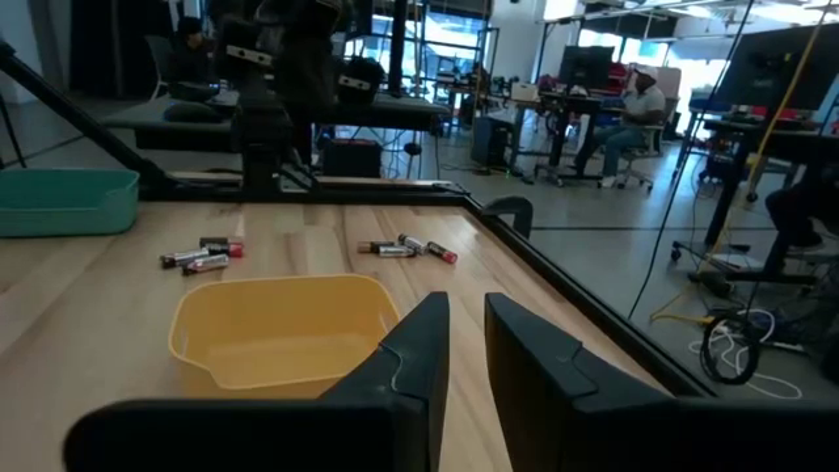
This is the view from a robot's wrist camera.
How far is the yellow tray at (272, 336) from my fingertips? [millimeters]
304 millimetres
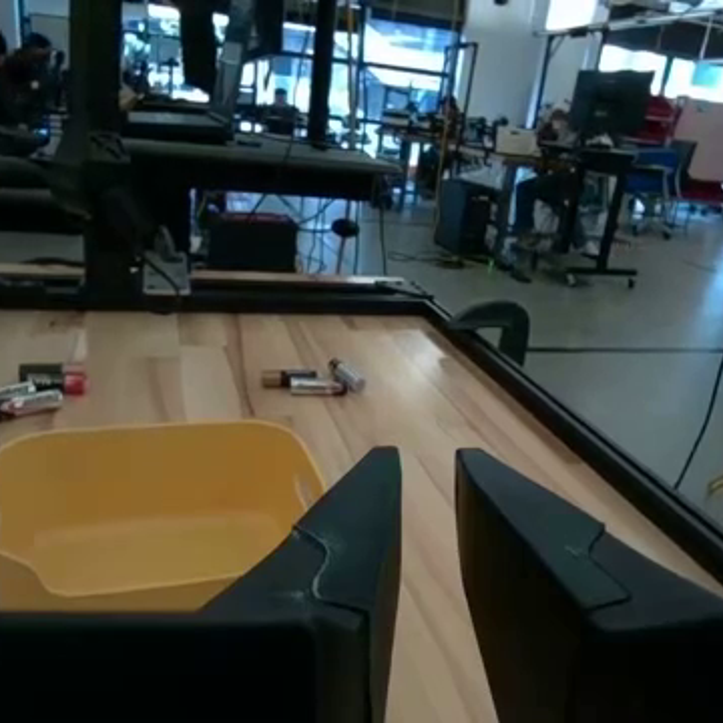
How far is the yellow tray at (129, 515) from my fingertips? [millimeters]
304 millimetres
